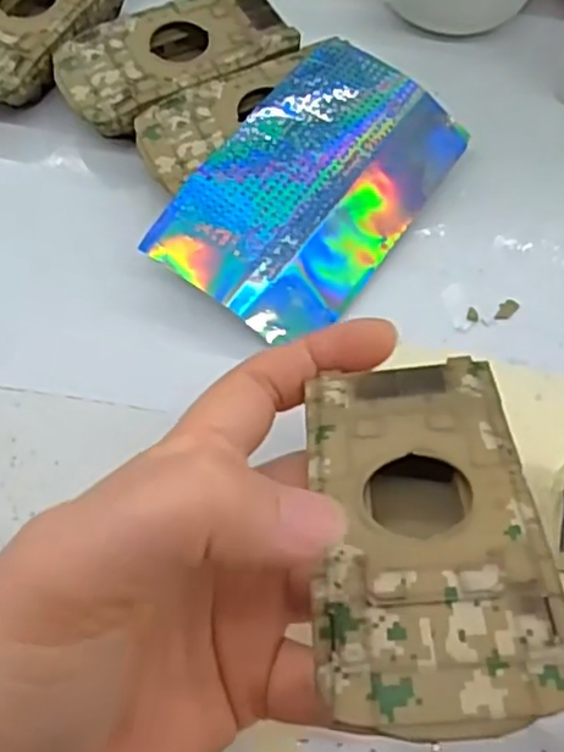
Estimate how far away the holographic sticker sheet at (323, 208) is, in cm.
29.2
